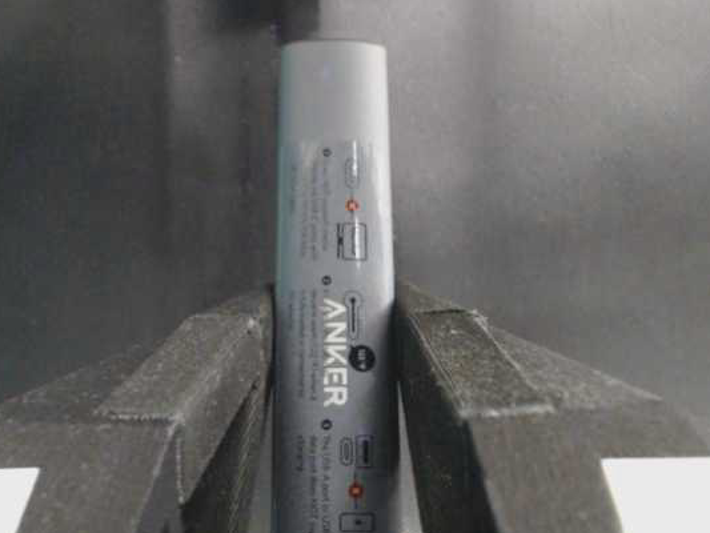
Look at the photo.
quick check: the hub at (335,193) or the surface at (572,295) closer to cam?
the hub at (335,193)
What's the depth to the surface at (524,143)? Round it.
25 cm
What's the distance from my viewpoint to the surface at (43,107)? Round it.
25 cm
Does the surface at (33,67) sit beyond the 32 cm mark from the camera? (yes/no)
no
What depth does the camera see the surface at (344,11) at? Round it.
26 cm
